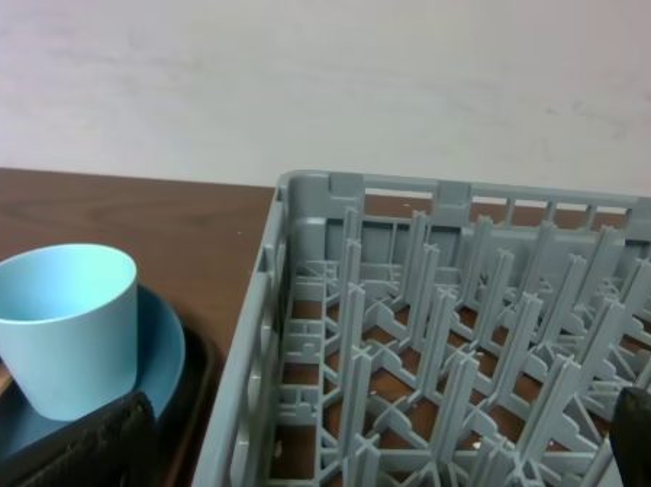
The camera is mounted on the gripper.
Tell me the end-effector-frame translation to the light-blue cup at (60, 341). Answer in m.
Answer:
left 0.155; down 0.061; forward 0.120
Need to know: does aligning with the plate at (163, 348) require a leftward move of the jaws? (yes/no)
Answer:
Yes
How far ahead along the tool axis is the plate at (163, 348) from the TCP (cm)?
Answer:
17.1
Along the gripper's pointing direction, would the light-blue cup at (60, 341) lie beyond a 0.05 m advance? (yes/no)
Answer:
Yes
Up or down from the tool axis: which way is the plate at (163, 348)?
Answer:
down
